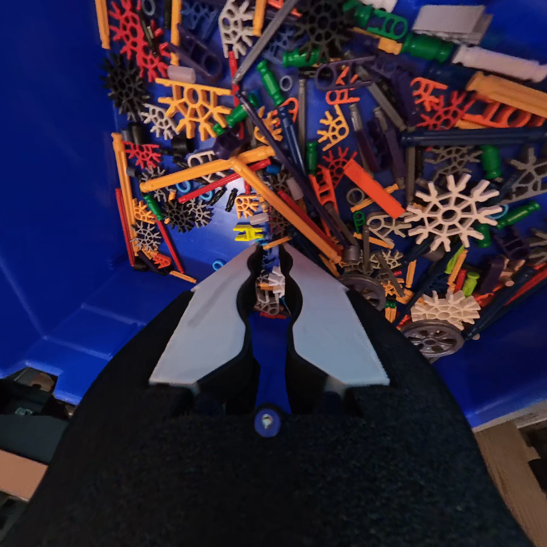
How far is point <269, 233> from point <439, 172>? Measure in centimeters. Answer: 9.7 cm
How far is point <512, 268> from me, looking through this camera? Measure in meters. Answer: 0.136 m
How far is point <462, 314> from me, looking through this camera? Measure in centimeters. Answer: 15.4 cm
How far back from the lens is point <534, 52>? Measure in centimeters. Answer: 8.8 cm
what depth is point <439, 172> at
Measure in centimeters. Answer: 11.5 cm
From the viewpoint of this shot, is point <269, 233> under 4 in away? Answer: no
